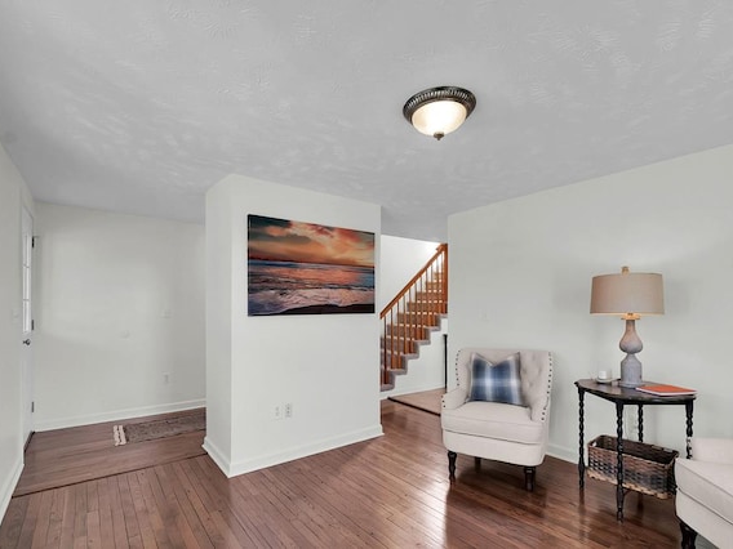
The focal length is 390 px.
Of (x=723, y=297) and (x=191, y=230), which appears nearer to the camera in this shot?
(x=723, y=297)

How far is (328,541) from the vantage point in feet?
6.97

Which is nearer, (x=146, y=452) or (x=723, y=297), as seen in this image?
(x=723, y=297)

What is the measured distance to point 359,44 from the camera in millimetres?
1483

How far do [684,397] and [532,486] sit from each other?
110cm

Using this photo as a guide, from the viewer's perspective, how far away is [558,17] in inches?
53.0

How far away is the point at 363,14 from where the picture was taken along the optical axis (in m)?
1.32

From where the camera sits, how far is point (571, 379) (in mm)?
3248

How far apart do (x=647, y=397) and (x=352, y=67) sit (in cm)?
246

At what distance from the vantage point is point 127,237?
4.38 m

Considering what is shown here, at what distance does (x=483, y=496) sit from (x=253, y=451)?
1.71m

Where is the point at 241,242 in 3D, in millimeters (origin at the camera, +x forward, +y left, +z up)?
(3015, 963, 245)

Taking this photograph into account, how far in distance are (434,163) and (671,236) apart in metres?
1.72

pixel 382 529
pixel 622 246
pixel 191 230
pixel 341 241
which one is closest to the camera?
pixel 382 529

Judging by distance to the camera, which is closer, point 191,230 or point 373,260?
point 373,260

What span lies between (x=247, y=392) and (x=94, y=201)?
2.53 metres

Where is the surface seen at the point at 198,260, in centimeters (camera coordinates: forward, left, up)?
(485, 209, 17)

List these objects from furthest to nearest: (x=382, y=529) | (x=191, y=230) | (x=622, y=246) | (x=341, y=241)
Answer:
(x=191, y=230), (x=341, y=241), (x=622, y=246), (x=382, y=529)

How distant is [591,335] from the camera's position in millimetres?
3132

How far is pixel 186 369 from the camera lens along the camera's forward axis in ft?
15.4

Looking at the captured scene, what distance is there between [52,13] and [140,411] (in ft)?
13.8

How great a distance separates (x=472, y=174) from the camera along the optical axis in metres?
3.00

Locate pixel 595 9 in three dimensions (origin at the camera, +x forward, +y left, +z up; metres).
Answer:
(1.31, -0.76, 0.88)
